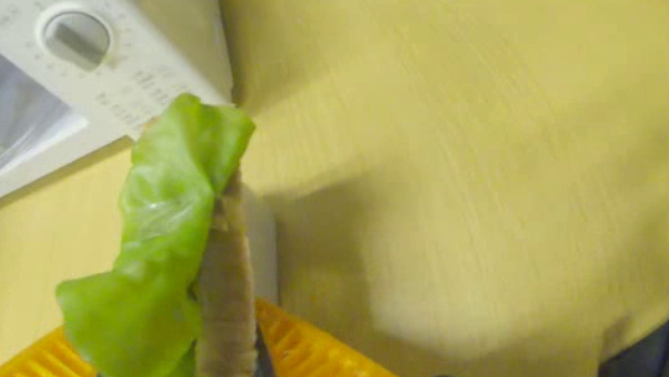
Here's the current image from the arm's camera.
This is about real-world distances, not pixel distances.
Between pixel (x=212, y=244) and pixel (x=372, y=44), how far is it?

202mm

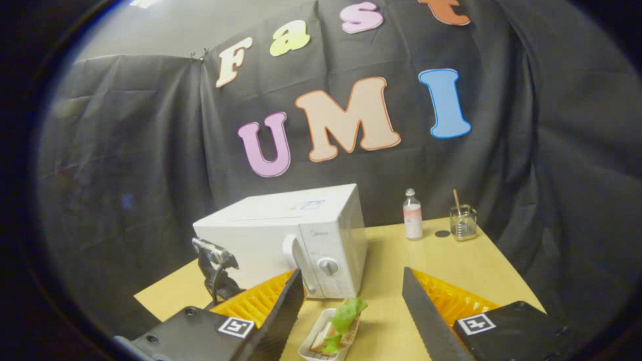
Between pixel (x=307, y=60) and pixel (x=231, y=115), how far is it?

476mm

